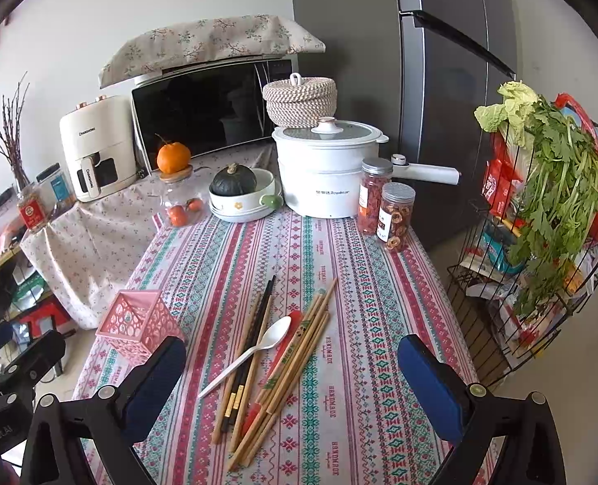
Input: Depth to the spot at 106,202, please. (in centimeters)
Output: ~57.7cm
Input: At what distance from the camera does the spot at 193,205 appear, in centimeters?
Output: ~59.3cm
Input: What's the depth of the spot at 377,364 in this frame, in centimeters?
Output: ~27.9cm
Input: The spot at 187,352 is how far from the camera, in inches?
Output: ~12.0in
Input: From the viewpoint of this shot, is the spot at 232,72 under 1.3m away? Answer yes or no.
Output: Yes
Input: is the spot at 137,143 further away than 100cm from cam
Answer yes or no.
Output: No
